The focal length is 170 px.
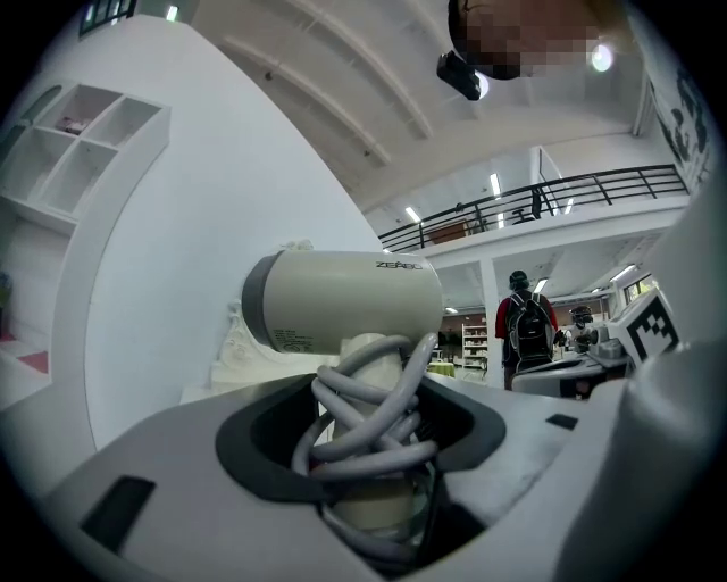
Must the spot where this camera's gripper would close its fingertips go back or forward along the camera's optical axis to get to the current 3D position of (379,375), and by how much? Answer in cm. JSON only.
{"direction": "back", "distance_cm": 2.1}

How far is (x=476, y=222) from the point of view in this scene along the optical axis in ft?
9.607

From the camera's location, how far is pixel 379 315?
3.96 inches

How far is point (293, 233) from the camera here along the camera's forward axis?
97.2cm

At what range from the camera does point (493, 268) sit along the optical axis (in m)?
2.411

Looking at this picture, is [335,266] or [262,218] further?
[262,218]

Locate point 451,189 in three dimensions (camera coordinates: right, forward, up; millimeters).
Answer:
(2619, 4284, 3008)

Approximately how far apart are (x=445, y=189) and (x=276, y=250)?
5274 millimetres

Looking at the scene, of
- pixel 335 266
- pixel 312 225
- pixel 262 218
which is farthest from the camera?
pixel 312 225

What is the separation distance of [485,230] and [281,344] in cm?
391.6

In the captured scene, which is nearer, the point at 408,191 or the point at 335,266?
the point at 335,266

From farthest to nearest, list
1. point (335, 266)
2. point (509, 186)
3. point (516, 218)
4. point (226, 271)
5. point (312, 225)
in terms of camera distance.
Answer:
point (509, 186) > point (516, 218) > point (312, 225) > point (226, 271) > point (335, 266)

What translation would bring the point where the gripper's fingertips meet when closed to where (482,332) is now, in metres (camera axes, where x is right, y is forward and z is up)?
(4.874, 5.973, -1.618)

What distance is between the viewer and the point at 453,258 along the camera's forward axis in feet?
9.567

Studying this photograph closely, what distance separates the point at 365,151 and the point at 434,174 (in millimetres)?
1970

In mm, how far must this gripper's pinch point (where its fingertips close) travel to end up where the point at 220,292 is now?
853

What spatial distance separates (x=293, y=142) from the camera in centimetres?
105.2

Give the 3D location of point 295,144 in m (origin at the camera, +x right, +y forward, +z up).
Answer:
(-0.525, 1.067, 1.162)

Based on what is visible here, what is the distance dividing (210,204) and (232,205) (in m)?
0.112

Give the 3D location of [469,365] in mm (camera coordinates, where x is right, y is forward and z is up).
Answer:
(4360, 6008, -3007)

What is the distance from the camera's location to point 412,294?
0.101 meters

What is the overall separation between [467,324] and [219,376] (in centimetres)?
787.6

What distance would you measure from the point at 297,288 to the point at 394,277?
2.34 inches

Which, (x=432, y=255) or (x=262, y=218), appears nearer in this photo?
(x=262, y=218)

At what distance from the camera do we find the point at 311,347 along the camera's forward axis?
10.7cm

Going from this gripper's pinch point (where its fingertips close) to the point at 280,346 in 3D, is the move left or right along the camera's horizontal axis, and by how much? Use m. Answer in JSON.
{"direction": "left", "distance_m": 0.064}

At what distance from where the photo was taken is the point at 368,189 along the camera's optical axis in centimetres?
492.2
